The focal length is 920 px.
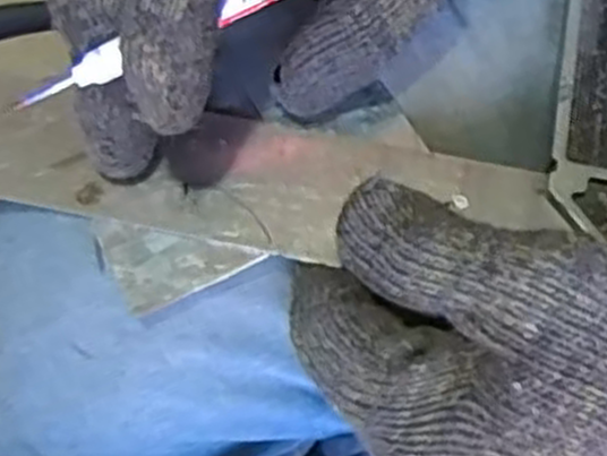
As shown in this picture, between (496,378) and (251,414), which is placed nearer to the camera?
(496,378)

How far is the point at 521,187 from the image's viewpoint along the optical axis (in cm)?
27.0

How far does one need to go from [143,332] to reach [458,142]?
114 mm

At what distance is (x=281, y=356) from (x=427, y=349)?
5.6 centimetres

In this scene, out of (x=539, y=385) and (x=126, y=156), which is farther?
(x=126, y=156)

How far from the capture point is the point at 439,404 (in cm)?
22.3

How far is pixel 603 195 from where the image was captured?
26.6 cm

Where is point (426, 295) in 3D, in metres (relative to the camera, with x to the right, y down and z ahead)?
(0.032, 0.017, 0.236)

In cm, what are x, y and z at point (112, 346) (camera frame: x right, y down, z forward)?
(-5.4, 3.3, 26.1)

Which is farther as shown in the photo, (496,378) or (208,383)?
(208,383)

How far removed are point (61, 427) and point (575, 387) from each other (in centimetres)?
14.8

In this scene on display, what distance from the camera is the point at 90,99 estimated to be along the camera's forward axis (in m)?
0.26

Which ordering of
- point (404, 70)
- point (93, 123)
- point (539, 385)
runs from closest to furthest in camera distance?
point (539, 385)
point (93, 123)
point (404, 70)

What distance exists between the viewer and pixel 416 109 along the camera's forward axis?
0.949ft

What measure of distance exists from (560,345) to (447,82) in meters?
0.11

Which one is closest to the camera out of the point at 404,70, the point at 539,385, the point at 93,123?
the point at 539,385

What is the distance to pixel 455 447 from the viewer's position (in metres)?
0.22

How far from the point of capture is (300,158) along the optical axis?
0.28 metres

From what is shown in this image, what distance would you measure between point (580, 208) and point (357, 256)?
0.07 metres

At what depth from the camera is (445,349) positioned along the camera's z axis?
23.1 centimetres

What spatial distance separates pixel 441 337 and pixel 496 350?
0.02m

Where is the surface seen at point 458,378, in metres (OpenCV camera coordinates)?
(0.038, 0.037, 0.225)

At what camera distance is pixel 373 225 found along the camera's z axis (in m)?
0.25
